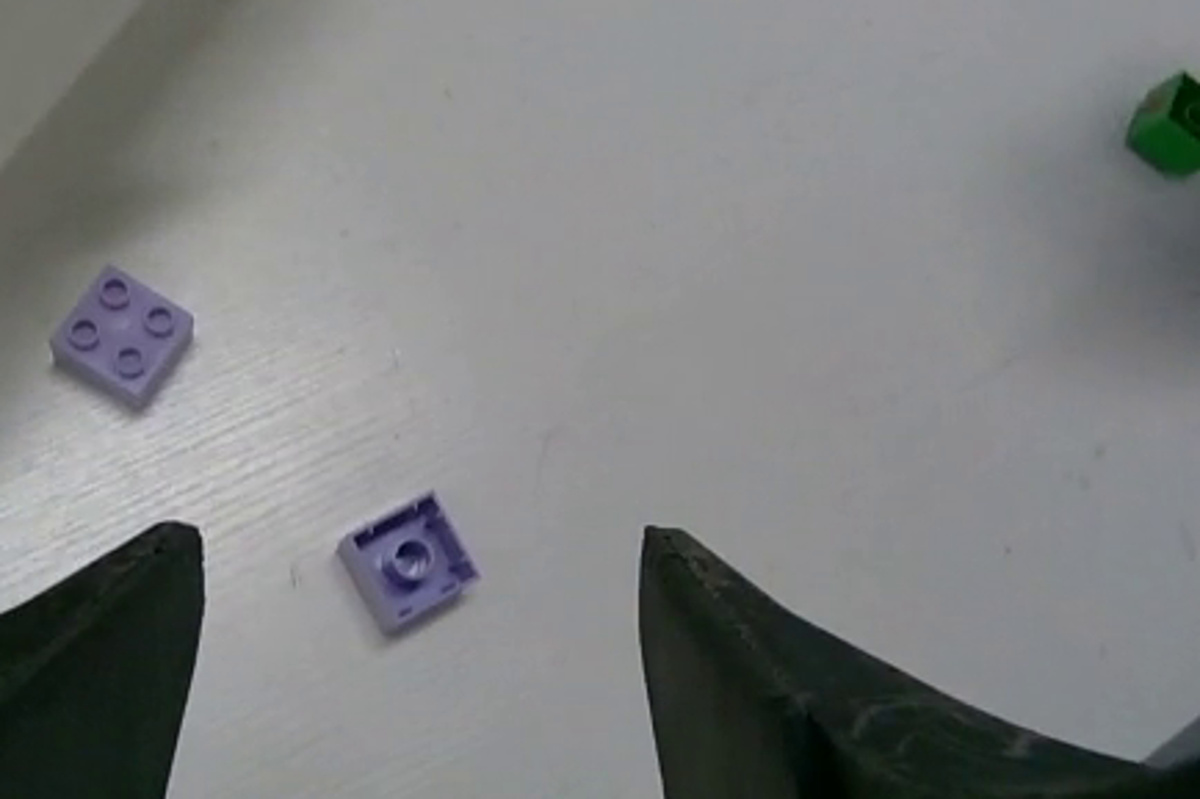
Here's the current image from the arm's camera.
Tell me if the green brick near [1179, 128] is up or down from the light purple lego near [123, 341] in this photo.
Up.

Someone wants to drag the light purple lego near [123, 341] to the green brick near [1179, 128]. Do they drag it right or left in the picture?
Right.

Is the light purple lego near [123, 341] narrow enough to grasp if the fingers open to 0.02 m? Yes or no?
No.

